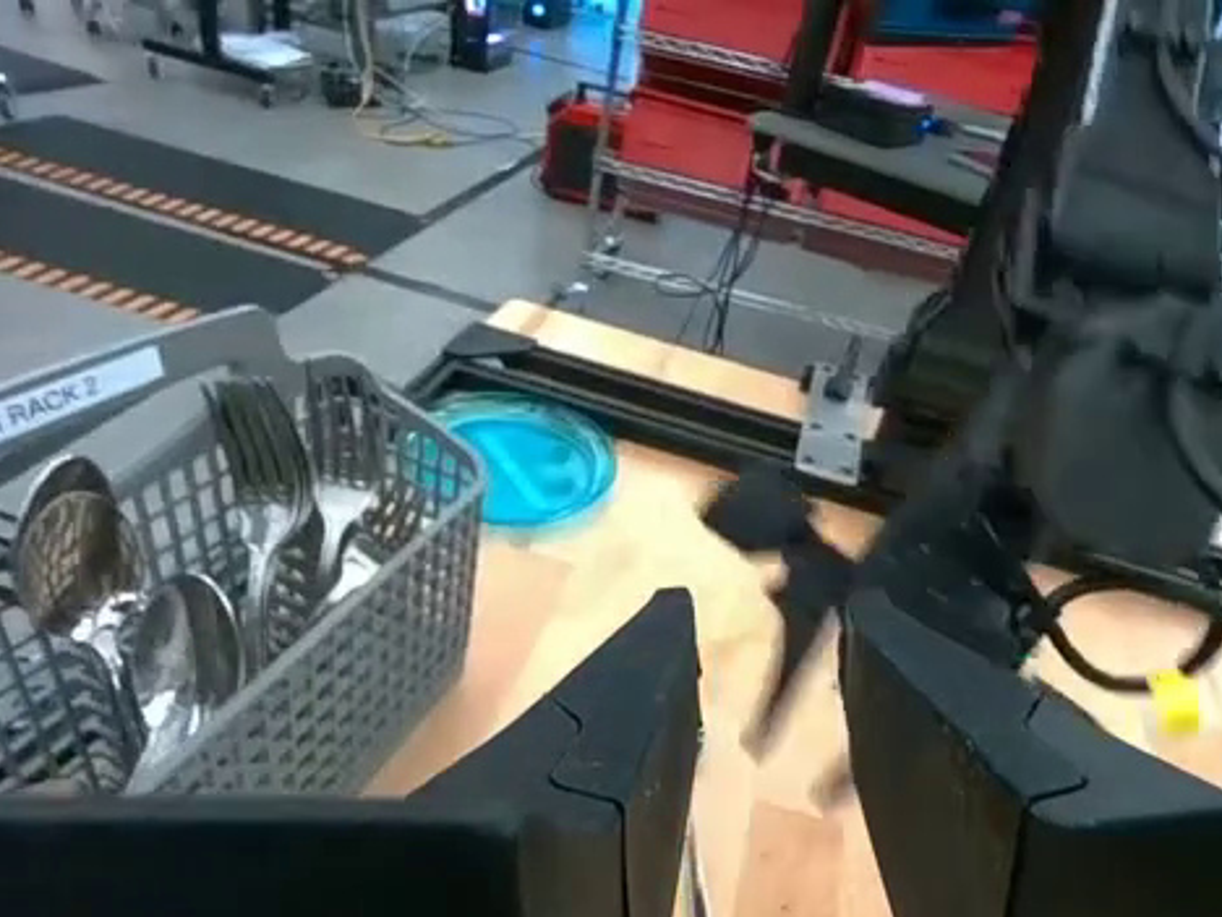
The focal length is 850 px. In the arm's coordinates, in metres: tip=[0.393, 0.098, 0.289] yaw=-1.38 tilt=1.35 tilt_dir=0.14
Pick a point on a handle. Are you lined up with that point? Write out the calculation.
Handle: pixel (9, 421)
Where the gripper would land, going straight down: below the picture
Gap right in the picture ≈ -0.210 m
Gap up in the picture ≈ 0.143 m
Picture right, in the arm's axes = (cos(yaw), sin(yaw)) = (cos(-1.38), sin(-1.38)) = (0.190, -0.982)
Picture up, in the arm's axes = (-sin(yaw), cos(yaw)) = (0.982, 0.190)
Move = gap right × picture right + gap up × picture up = -0.210 × (0.190, -0.982) + 0.143 × (0.982, 0.190) = (0.101, 0.233) m
Target = tip + move = (0.393, 0.098) + (0.101, 0.233) = (0.494, 0.331) m
Distance to move = √(0.101² + 0.233²) = 0.254 m
Lined up (within 0.02 m)? 0.254 ≥ 0.02, so no
